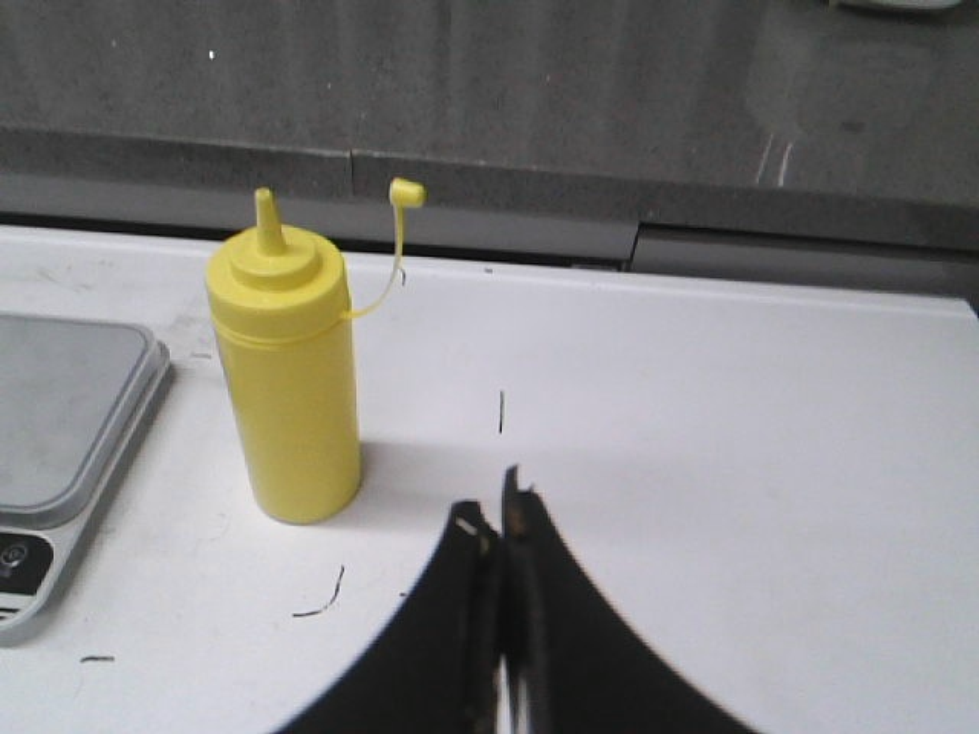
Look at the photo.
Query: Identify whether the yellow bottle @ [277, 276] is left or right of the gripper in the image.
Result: left
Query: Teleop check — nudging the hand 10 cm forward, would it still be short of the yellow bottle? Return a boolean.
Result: True
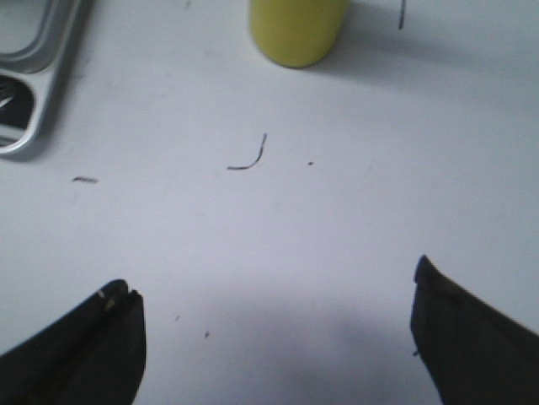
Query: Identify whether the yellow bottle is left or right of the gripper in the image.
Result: right
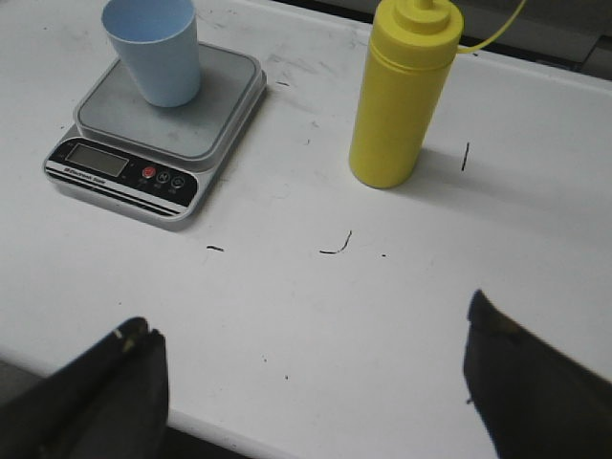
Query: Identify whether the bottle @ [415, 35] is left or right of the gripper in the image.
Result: right
